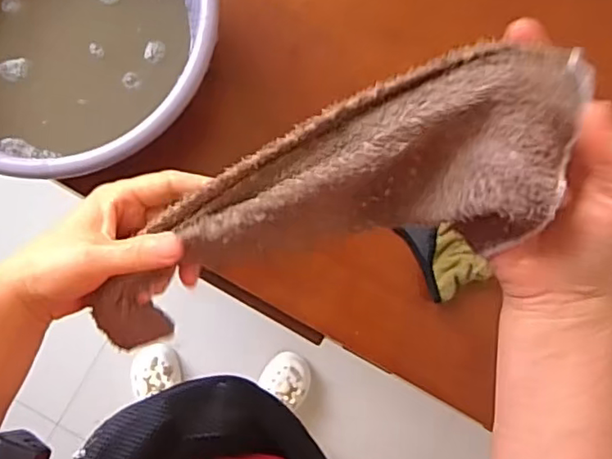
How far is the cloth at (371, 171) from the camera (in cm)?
35.0
